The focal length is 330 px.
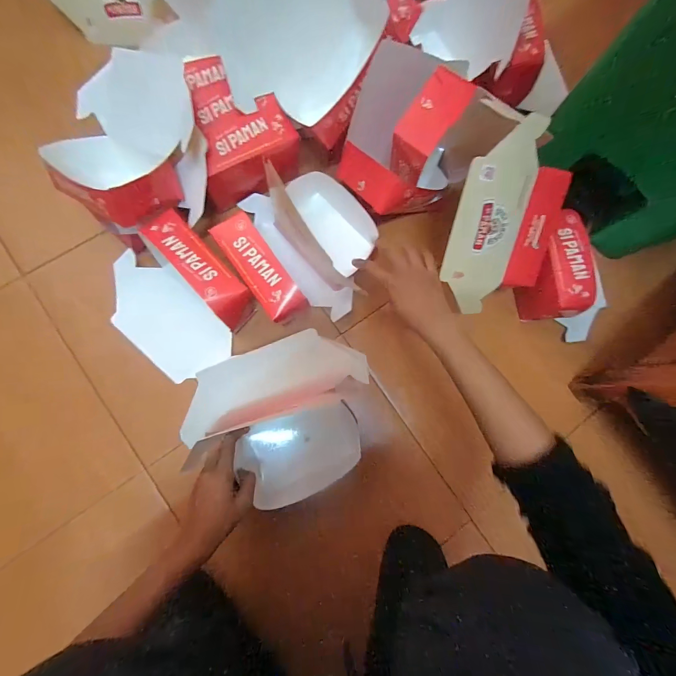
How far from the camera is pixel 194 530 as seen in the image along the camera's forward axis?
1.297 feet

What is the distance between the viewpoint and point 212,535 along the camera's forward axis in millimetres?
400

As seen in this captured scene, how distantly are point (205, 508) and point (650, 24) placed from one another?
89.3 centimetres

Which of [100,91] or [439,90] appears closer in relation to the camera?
[439,90]

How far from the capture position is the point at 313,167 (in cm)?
62.6

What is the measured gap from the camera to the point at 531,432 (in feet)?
1.16

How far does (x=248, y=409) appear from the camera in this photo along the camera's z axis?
0.46m

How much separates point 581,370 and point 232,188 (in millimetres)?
746

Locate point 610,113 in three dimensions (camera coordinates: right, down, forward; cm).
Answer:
(46.4, -38.2, 55.7)

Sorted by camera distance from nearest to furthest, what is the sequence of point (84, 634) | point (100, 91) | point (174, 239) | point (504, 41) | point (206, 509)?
point (84, 634), point (206, 509), point (174, 239), point (100, 91), point (504, 41)

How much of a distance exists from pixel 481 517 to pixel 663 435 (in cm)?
31.9

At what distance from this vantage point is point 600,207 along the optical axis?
0.64 metres

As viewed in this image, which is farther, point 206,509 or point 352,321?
point 352,321

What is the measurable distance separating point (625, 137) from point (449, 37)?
0.44 meters

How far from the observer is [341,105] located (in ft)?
1.61

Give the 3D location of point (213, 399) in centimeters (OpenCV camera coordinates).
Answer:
(-16.7, 8.2, 43.9)

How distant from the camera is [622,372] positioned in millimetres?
577

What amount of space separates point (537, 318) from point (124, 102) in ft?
2.76

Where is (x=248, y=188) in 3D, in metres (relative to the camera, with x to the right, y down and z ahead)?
(-0.170, -0.284, 0.623)

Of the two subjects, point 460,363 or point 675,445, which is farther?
point 675,445

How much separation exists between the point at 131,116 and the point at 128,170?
0.300ft

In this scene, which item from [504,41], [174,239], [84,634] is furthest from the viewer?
[504,41]

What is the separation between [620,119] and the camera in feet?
1.80
